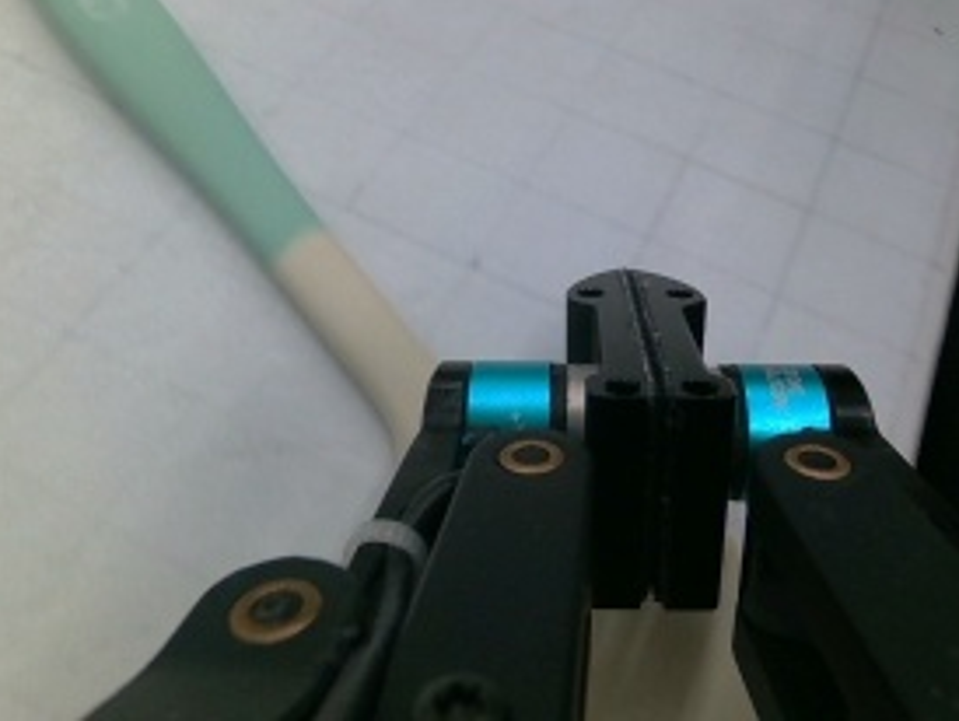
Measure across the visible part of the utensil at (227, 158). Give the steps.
True size ≈ 1.4 cm
Endpoints: (195, 185), (257, 134)
Size in the image = √((257 − 195)² + (185 − 134)²) = 80 px
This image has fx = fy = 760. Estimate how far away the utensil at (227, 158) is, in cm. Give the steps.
Depth = focal length × true size ÷ size in the image = 760 × 1.4 ÷ 80 = 13.3 cm
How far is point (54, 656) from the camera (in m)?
0.093
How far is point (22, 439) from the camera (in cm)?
10.6
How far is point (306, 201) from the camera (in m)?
0.130
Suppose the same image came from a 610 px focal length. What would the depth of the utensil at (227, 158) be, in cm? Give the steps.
Depth = focal length × true size ÷ size in the image = 610 × 1.4 ÷ 80 = 10.7 cm
